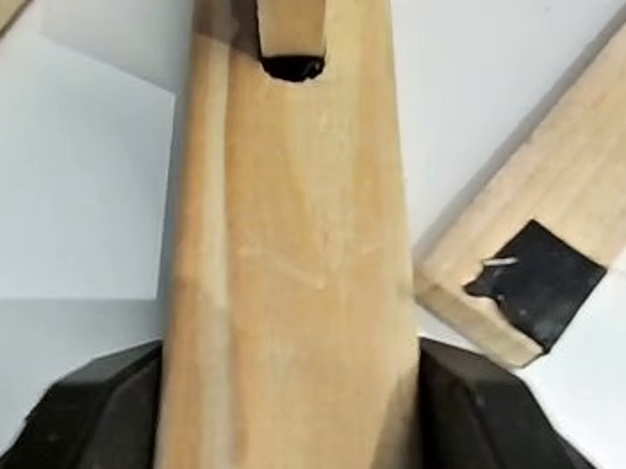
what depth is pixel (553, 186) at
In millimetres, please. Pixel (553, 186) appears at a camera distance of 108 millimetres.
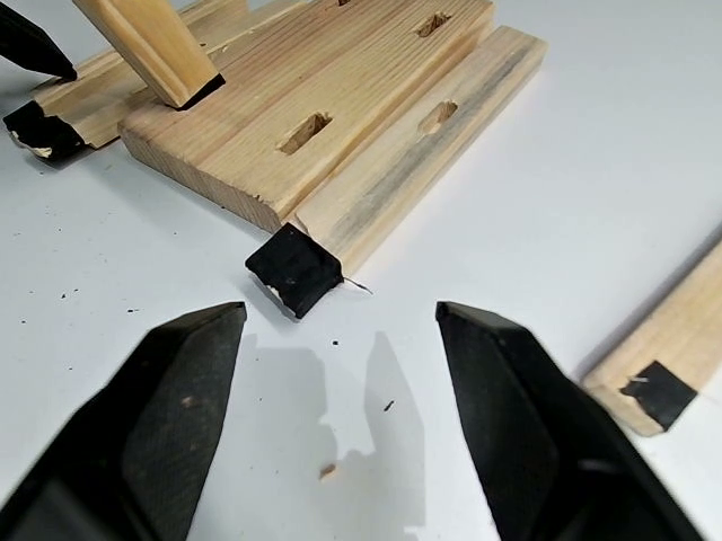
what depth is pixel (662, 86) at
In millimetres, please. Pixel (662, 86) appears at a camera distance of 193 millimetres.
